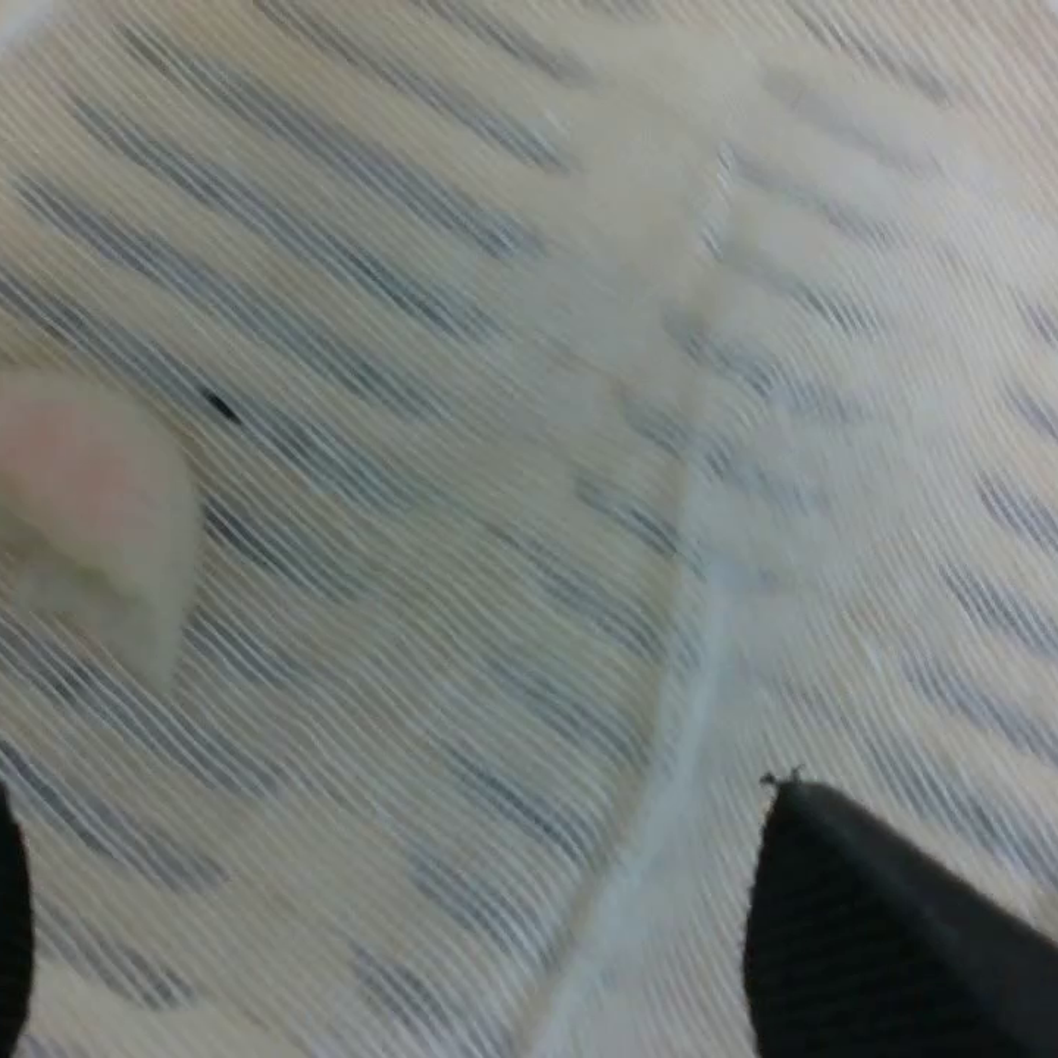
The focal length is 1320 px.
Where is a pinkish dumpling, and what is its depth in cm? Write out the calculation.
Pixel: (41, 460)
Edges: (20, 569), (155, 417)
Apparent size = √((155 - 20)² + (569 - 417)²) = 203 px
True size ≈ 2.6 cm
Depth = focal length × true size / apparent size = 1320 × 2.6 / 203 = 16.9 cm
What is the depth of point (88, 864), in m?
0.162
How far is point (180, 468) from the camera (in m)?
0.174
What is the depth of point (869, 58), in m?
0.193
